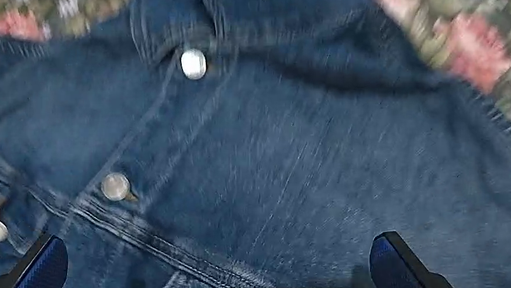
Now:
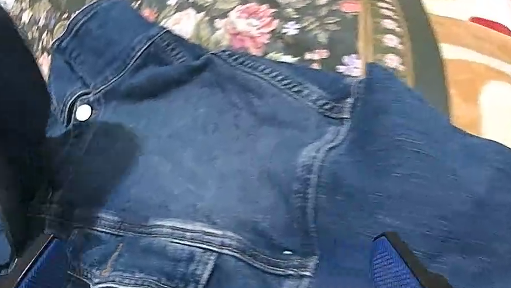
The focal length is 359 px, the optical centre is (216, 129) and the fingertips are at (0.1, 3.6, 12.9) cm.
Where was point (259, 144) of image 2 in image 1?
[487, 230]
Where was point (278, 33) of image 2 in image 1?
[509, 78]
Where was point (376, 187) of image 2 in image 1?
out of view
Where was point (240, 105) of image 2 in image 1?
[467, 161]
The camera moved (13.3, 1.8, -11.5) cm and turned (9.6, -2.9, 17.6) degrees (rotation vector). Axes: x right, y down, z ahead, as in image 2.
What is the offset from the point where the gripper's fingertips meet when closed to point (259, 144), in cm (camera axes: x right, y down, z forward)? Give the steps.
Same point in image 1: (487, 230)
Lens distortion: too large to triangulate
Depth ≈ 24.1 cm
Right of the camera = (x - centre x) · depth / focal length = (259 - 216) · 24.1 / 359 = 2.9 cm
Down from the camera = (y - centre y) · depth / focal length = (144 - 129) · 24.1 / 359 = 1.0 cm
From the fingertips = (right, down, depth) - fingertips = (2.9, 1.0, 24.1) - (0.1, 3.6, 12.9) = (2.8, -2.6, 11.2) cm
Would closing now pinch that exact spot? no
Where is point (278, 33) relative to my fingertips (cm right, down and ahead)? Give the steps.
Same point in image 1: (509, 78)
Lens distortion: too large to triangulate
Depth ≈ 28.8 cm
Right of the camera ≈ 5.1 cm
Down from the camera ≈ -8.0 cm
From the fingertips = (right, down, depth) - fingertips = (5.1, -8.0, 28.8) - (0.1, 3.6, 12.9) = (5.0, -11.6, 15.9) cm
Would closing now pinch that exact spot? no
